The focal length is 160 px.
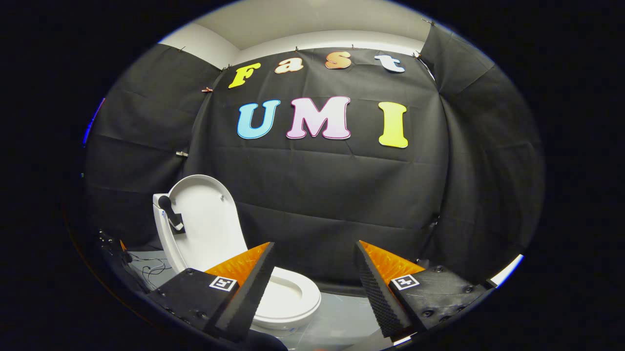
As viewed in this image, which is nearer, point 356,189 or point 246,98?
point 356,189

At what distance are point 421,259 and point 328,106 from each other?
1171 mm

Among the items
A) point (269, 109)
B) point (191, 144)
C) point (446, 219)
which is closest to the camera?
point (446, 219)

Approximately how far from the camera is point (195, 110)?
1032 millimetres

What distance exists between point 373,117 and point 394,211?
600 mm

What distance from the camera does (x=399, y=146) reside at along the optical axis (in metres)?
0.76

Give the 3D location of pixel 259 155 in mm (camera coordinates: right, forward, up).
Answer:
(-361, 931, 186)

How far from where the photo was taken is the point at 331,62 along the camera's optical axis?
0.92m

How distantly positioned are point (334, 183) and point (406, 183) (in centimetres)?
37.4

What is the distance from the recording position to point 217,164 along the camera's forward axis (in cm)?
101.3

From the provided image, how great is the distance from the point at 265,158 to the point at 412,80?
1.20 m

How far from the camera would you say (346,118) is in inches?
32.97

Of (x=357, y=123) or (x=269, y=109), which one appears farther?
(x=269, y=109)

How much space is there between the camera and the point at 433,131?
0.71 meters

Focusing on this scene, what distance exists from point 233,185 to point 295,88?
0.89 m

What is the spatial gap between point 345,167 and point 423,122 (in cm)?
57.8

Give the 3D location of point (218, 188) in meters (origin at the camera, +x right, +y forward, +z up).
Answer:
(-0.392, 0.548, -0.032)

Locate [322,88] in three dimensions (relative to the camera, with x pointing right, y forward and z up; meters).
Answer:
(0.030, 0.897, 0.711)

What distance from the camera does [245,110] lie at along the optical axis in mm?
1014

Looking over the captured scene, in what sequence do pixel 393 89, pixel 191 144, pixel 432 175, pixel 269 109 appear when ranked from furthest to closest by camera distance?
1. pixel 191 144
2. pixel 269 109
3. pixel 393 89
4. pixel 432 175

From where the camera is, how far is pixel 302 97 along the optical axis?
0.92 meters

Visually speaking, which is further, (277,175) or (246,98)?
(246,98)

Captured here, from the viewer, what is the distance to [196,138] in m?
1.09
